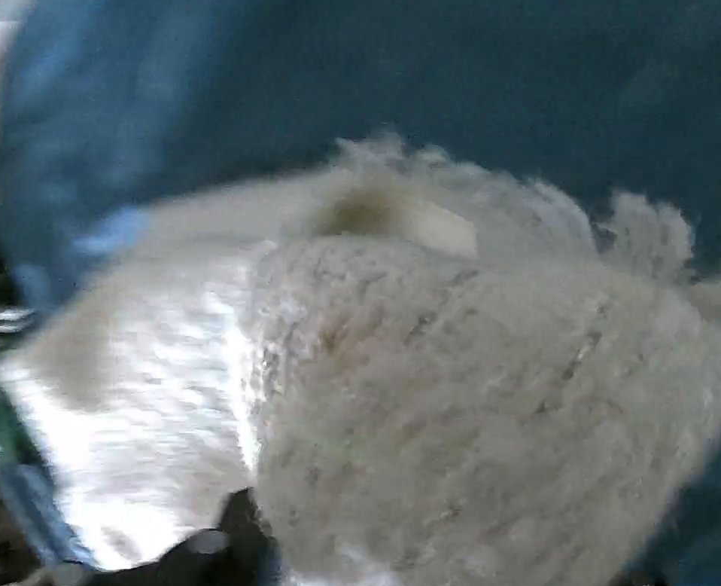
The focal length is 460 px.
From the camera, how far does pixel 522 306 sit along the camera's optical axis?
6.7 centimetres

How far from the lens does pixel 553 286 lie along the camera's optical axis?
0.219 feet

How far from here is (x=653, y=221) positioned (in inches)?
2.51

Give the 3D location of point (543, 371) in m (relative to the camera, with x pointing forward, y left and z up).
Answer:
(0.063, -0.027, -0.011)

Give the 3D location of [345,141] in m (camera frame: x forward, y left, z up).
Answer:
(0.082, 0.003, 0.028)

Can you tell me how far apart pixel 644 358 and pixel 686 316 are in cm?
1.1

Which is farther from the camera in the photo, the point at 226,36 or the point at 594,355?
the point at 226,36

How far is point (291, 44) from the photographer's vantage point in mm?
82

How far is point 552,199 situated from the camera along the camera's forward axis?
70 mm

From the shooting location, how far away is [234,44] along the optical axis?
3.41 inches

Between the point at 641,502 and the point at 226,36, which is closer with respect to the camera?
the point at 641,502

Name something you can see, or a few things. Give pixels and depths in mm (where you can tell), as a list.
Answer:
- bedspread (580,13)
- garment (430,397): 68 mm

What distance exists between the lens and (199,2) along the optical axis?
0.088 m

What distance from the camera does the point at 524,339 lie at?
6.5cm

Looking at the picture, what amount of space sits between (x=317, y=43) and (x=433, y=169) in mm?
34

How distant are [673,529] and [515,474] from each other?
4.4 centimetres
